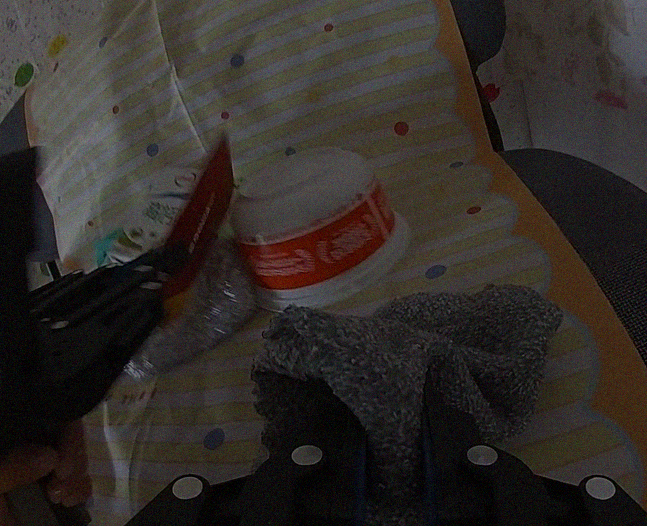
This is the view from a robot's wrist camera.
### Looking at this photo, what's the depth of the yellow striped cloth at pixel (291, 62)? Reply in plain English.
I'd say 36.6 centimetres.

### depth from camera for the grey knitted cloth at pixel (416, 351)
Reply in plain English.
Roughly 10.2 centimetres from the viewpoint.

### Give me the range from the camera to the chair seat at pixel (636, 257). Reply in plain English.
I'd say 16.9 centimetres.

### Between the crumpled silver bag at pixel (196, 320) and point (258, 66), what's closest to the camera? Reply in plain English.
the crumpled silver bag at pixel (196, 320)

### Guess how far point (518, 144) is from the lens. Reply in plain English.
I'd estimate 75.4 centimetres.

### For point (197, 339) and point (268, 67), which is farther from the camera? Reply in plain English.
Point (268, 67) is farther.

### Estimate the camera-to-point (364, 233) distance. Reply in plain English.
Roughly 25.7 centimetres.

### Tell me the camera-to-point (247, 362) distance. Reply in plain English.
Roughly 24.7 centimetres.

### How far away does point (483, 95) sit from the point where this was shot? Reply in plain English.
Roughly 36.3 centimetres.

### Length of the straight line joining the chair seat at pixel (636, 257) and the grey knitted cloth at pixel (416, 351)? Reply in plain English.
Approximately 16.9 centimetres.

